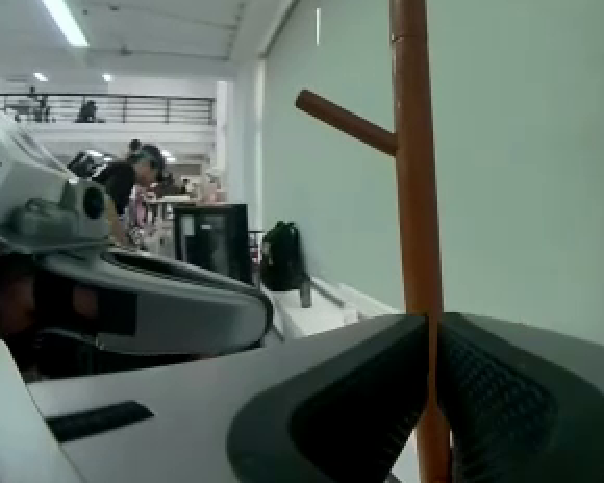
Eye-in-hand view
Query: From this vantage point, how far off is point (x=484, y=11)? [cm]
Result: 55.3 cm.
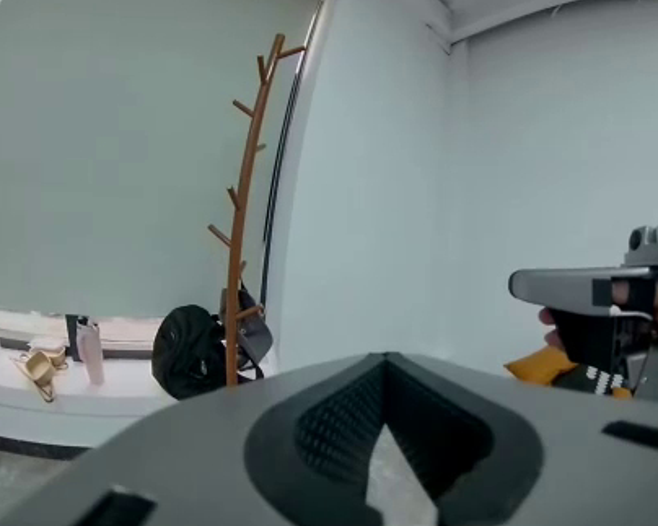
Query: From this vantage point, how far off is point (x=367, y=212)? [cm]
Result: 120.3 cm.
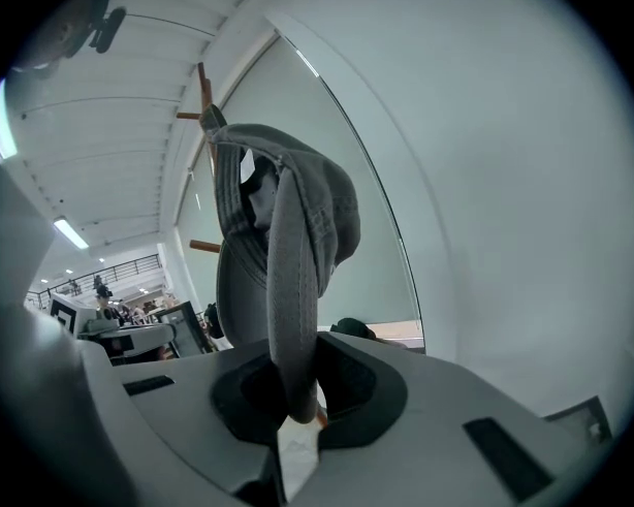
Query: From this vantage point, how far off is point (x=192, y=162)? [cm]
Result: 131.9 cm.
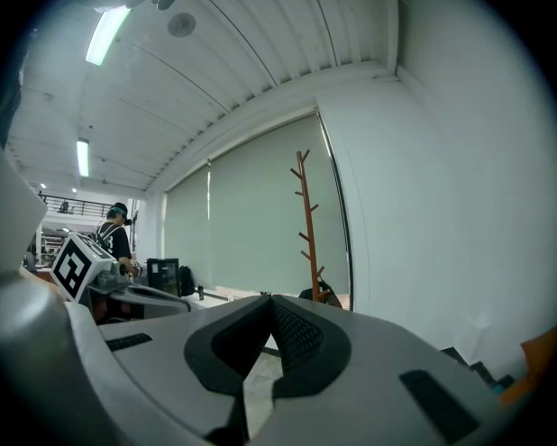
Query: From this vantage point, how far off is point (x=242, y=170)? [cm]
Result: 161.9 cm.
